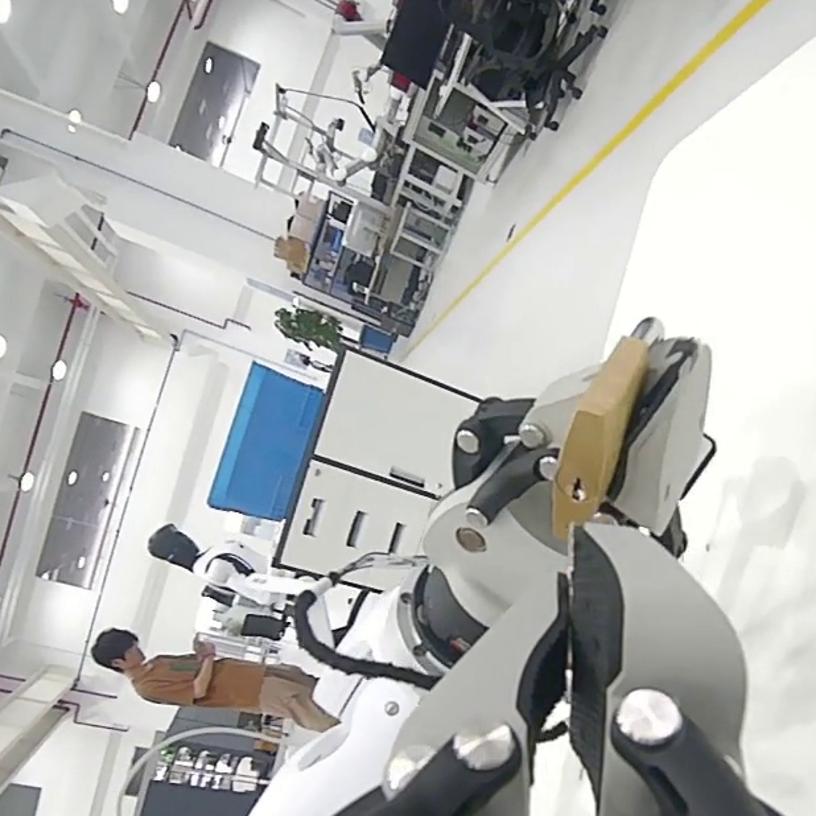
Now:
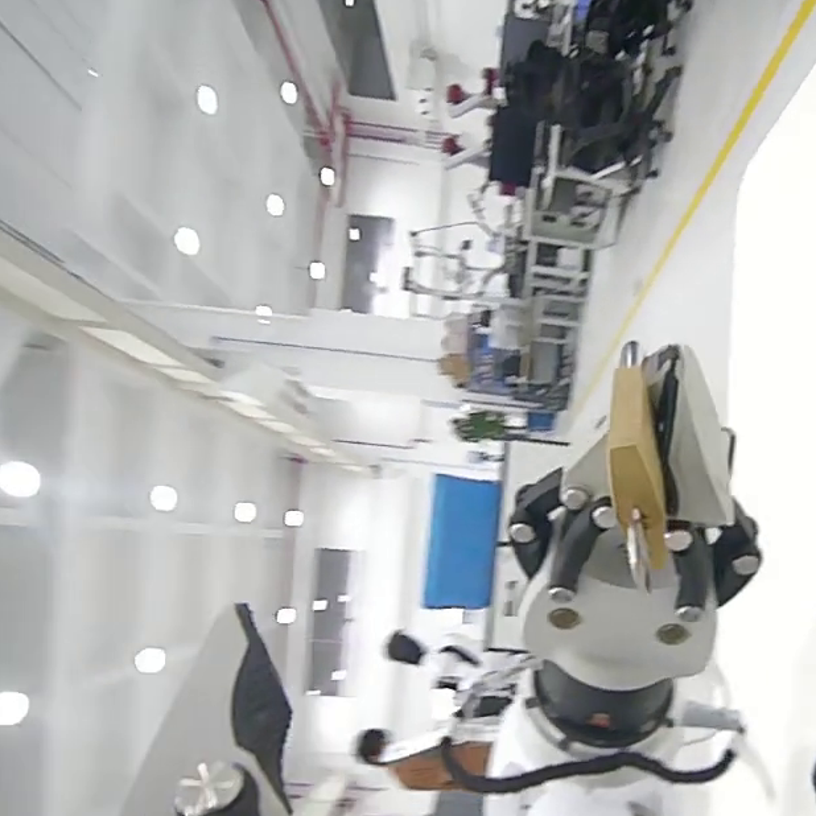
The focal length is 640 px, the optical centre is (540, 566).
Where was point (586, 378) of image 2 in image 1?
[436, 310]
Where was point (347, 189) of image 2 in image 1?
[214, 13]
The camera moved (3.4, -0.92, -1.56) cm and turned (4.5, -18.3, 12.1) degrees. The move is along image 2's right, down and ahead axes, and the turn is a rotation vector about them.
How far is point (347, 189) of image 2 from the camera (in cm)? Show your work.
In image 1: (214, 13)
Lens distortion: too large to triangulate
Depth by eye: about 678.0 cm
